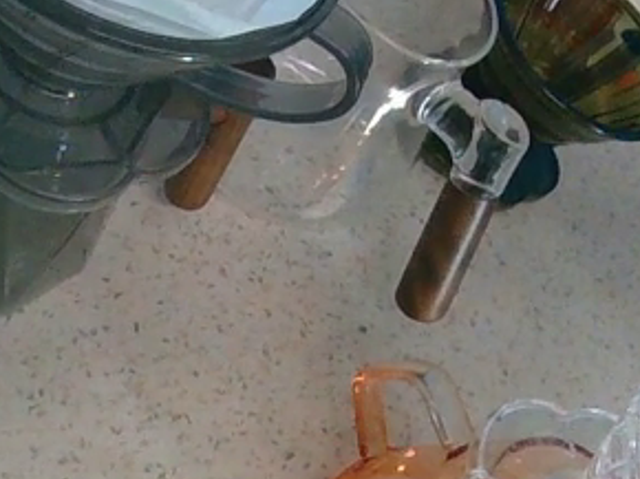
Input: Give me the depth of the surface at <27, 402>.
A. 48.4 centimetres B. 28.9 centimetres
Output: B.
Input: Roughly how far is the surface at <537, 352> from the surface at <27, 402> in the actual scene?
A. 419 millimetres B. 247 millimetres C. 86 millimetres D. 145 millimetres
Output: B.
